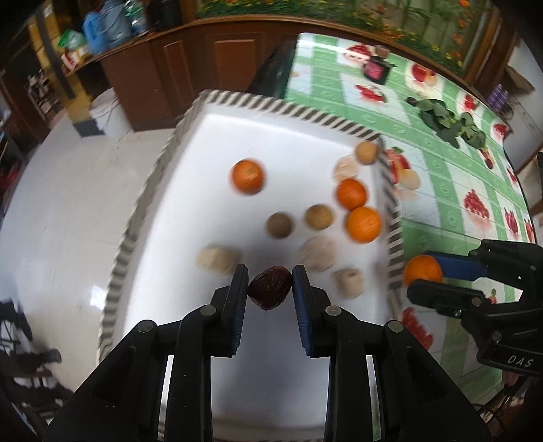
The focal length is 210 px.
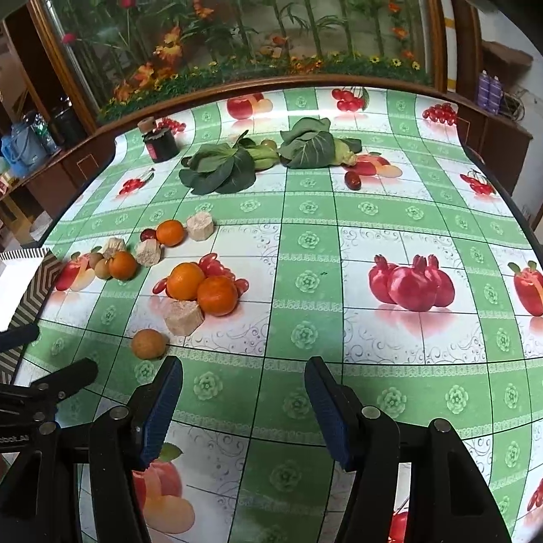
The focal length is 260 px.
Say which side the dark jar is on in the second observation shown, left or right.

left

